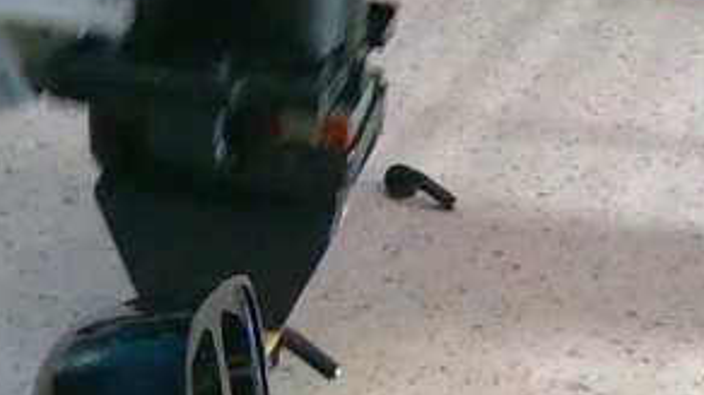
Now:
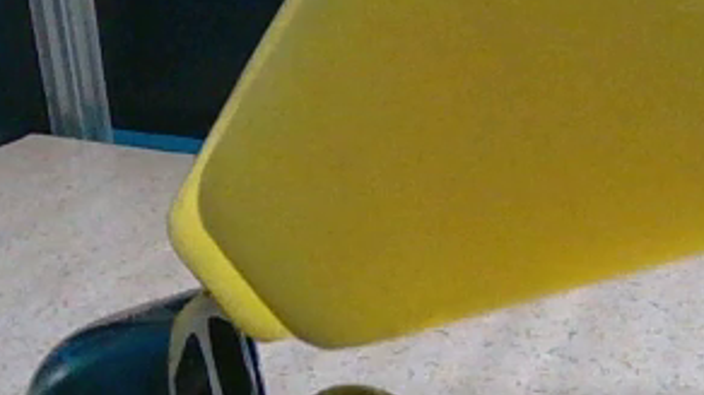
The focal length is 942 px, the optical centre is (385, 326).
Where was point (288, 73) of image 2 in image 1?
moved
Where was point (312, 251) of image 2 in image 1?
moved
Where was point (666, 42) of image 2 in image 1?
out of view
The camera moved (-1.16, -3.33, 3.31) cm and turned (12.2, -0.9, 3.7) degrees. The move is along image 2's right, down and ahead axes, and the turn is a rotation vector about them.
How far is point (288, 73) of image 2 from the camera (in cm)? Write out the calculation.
In image 1: it moved, so can't triangulate
Depth by eye: about 5.5 cm
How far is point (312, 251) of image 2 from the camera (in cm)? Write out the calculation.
In image 1: it moved, so can't triangulate
Depth by eye: about 6.0 cm
